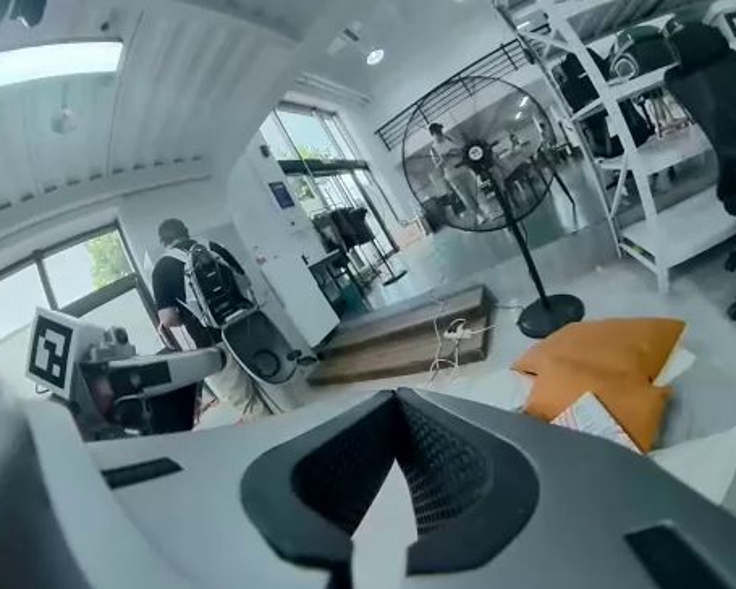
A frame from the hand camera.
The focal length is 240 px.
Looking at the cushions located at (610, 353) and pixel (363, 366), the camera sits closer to the cushions located at (610, 353).
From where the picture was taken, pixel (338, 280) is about 12.8 ft away.
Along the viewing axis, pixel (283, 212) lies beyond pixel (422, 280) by 3.2 ft.
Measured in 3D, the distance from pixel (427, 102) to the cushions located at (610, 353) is 4.4 ft.
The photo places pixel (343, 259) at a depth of 12.1 ft.
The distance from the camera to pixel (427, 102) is 3.3 ft.
